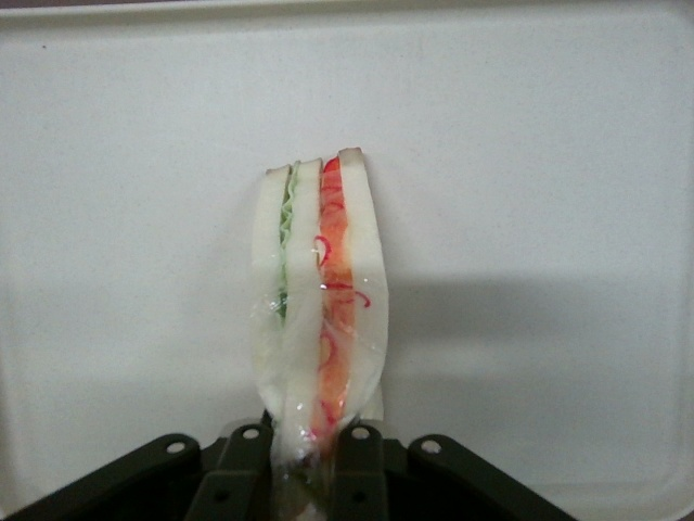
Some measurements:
**Question:** quick q: the sandwich located at (320, 294) farther from cam than the spot at (471, 299)? Reply YES or NO.
**Answer:** NO

**Question:** What's the distance from my viewpoint to the spot at (292, 227)?
**Answer:** I'd estimate 16.0 cm.

**Question:** Give the depth of the spot at (251, 103) relative to the camera.
**Answer:** I'd say 20.3 cm.

**Question:** Please tell me the depth of the spot at (131, 457) as seen from the camera.
**Answer:** The camera is 10.6 cm from the spot at (131, 457).

**Question:** Who's farther from the camera here, the spot at (332, 251) or the spot at (177, 228)?
**Answer:** The spot at (177, 228), I'd say.

**Question:** From the camera, how far is the spot at (145, 358)?
**Answer:** It's 22.1 cm away.

